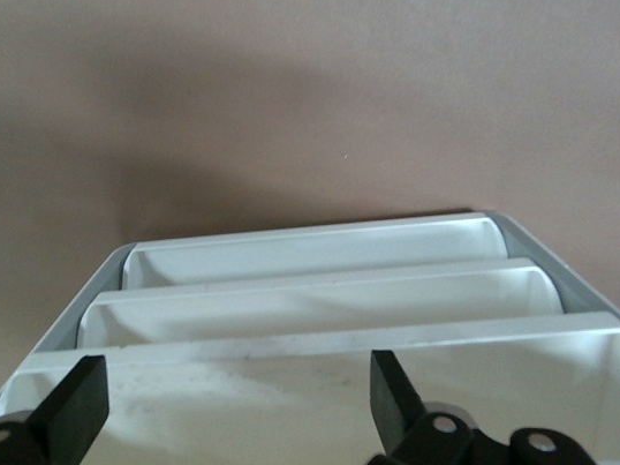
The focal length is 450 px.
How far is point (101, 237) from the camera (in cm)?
33.5
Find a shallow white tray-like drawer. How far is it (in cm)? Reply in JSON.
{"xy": [477, 291], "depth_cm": 23.6}
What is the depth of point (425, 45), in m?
0.278
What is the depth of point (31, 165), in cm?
31.6
